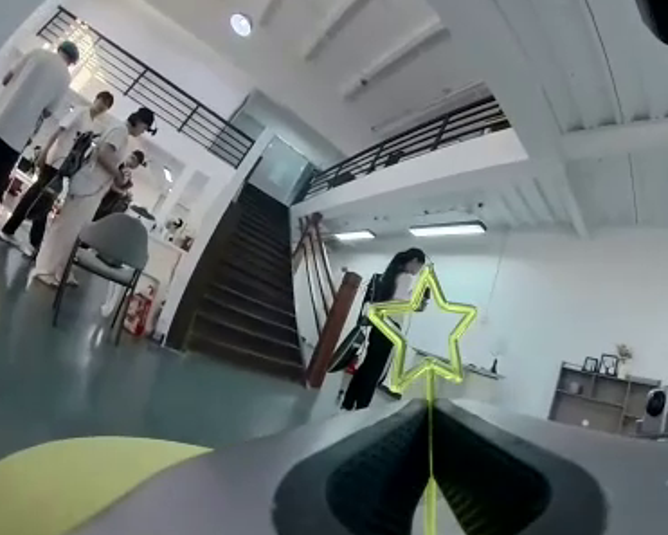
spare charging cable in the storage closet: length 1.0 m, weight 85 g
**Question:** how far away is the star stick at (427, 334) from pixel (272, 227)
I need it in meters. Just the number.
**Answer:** 3.31

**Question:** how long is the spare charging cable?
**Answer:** the spare charging cable is 1.0 m long.

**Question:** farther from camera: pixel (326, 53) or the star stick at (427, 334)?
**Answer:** pixel (326, 53)

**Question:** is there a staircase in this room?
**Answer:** yes, there's a dark staircase going up to the upper level.

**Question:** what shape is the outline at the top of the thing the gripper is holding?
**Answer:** a five-pointed star

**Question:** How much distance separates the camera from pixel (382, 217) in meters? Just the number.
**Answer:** 4.17

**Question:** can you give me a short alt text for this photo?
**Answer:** gripper holding a yellow-green wand in a bright two-level room

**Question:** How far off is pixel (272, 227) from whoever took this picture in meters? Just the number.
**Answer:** 5.04

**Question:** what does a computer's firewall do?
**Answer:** it filters network traffic to block connections that aren't allowed.

